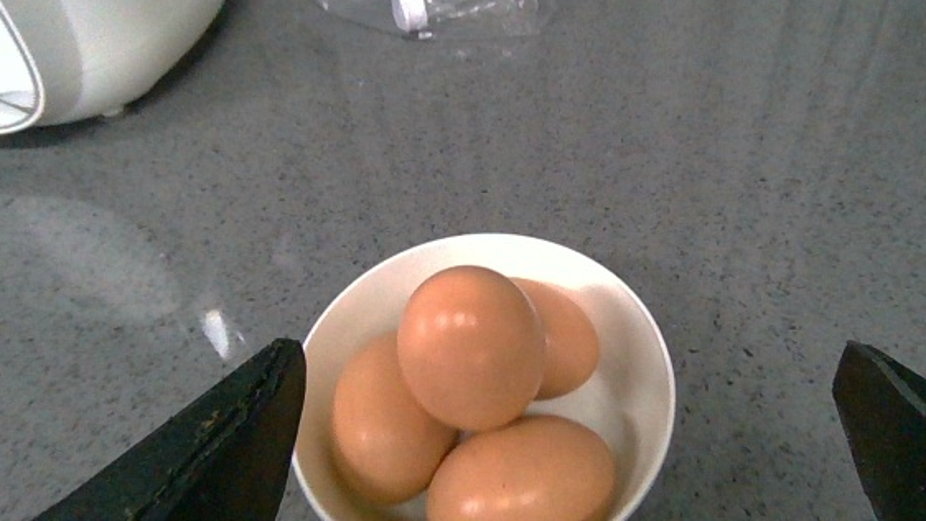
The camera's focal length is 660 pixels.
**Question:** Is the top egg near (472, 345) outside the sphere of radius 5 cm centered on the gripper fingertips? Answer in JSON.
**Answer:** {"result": true}

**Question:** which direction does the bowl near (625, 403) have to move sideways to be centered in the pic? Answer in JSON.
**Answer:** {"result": "left"}

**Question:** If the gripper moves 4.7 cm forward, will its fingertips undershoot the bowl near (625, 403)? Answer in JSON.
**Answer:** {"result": true}

